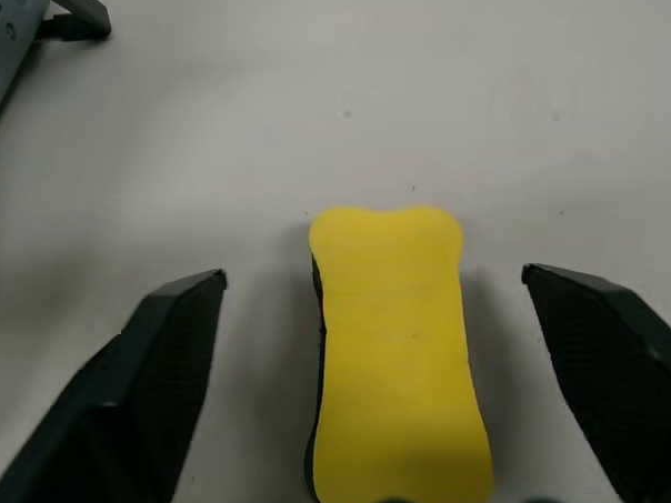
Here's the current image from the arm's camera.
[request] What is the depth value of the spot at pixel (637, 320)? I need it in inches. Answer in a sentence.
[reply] From the lens, the spot at pixel (637, 320) is about 2.8 in away.
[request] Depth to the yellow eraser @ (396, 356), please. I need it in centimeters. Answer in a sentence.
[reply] Relative to the camera, the yellow eraser @ (396, 356) sits at a depth of 9.6 cm.
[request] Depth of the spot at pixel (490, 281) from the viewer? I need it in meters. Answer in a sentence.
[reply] The spot at pixel (490, 281) appears at a camera distance of 0.121 m.
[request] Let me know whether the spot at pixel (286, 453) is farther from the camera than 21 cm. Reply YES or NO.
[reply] NO
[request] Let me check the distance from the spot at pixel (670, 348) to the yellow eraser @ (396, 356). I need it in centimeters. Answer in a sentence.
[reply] The direct distance between the spot at pixel (670, 348) and the yellow eraser @ (396, 356) works out to 4.8 cm.
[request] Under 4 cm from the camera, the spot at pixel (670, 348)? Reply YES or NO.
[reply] NO
